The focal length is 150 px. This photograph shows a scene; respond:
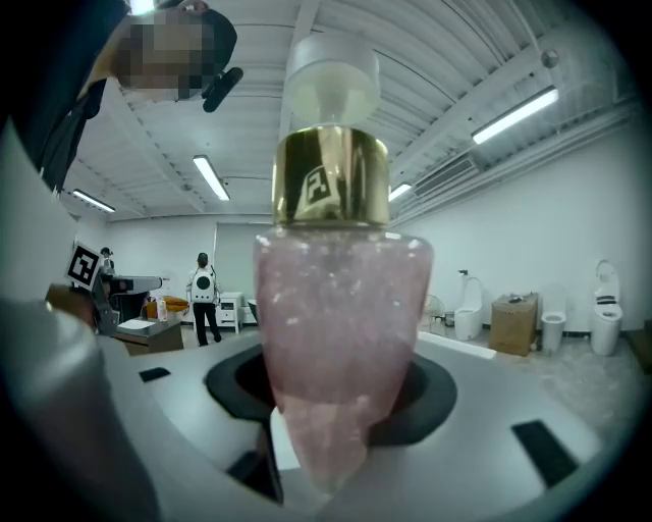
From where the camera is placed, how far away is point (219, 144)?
1517mm

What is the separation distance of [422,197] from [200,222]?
528.3 centimetres

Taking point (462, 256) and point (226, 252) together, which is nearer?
point (462, 256)

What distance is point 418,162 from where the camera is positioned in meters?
2.10

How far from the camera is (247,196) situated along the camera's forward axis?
117.92 inches

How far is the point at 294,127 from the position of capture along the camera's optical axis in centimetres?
151.8

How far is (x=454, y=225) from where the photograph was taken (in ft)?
8.73

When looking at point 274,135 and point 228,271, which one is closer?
point 274,135

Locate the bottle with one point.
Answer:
(341, 335)

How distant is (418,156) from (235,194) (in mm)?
3410

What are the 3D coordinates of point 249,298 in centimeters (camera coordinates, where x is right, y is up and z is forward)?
(-198.9, -96.5, 341.0)

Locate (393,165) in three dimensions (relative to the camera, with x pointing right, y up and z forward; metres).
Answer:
(0.980, 1.455, 2.106)

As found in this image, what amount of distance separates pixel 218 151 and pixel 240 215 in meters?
2.12

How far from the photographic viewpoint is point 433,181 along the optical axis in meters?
2.29

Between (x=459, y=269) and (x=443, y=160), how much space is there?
6.896 ft

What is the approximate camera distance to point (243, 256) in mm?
3509

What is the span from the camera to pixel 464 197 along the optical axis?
2.35 metres

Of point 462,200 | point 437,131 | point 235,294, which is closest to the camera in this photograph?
point 437,131
